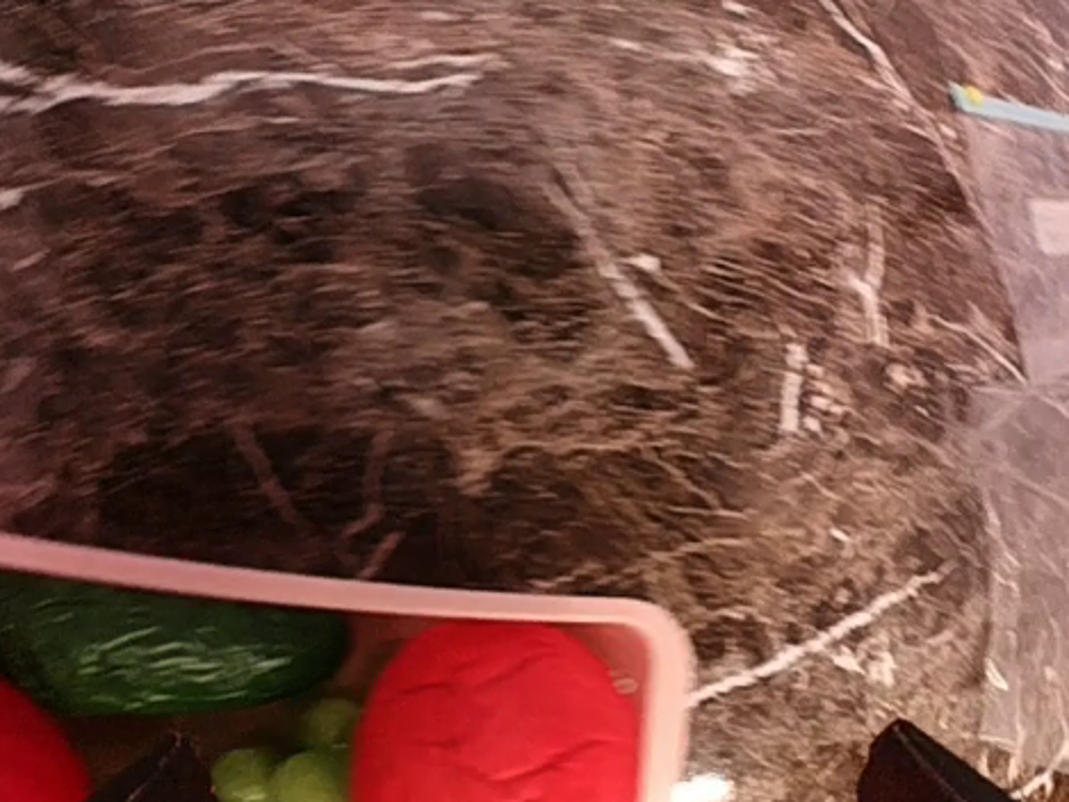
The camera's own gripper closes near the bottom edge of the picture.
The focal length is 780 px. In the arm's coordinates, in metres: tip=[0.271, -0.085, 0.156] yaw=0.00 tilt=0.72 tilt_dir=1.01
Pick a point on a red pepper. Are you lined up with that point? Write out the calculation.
Red pepper: at (493, 755)
Where the gripper would land if lowered straight down: (399, 681)
Error right in the picture ≈ 0.013 m
Error up in the picture ≈ -0.012 m
Picture right, in the arm's axes = (cos(yaw), sin(yaw)) = (cos(0.00), sin(0.00)) = (1.000, 0.000)
Picture up, in the arm's axes = (-sin(yaw), cos(yaw)) = (0.000, 1.000)
Move = error right · picture right + error up · picture up = 0.013 · (1.000, 0.000) + (-0.012) · (0.000, 1.000) = (0.013, -0.012) m
Target = tip + move = (0.271, -0.085) + (0.013, -0.012) = (0.284, -0.097) m
Length of the move = √(0.013² + (-0.012)²) = 0.018 m
Lined up (within 0.02 m)? 0.018 < 0.02, so yes
